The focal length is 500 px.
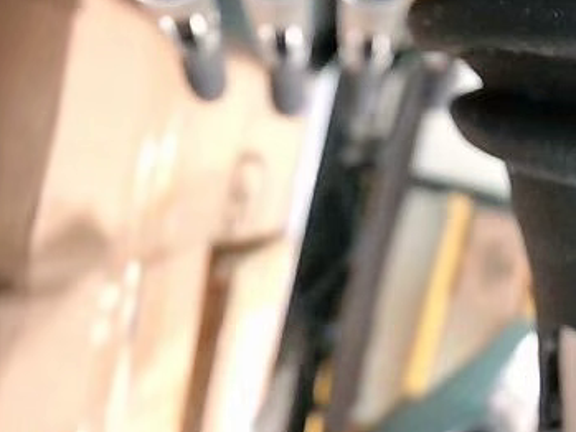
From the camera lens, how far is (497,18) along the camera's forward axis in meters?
0.058

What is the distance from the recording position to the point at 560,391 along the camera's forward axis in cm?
8.0

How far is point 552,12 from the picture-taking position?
5.2cm

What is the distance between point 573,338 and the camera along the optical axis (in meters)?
0.072

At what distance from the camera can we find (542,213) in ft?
0.215

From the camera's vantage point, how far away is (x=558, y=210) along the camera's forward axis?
6.3 cm

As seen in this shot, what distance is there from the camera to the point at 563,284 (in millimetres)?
67

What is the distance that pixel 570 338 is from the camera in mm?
72
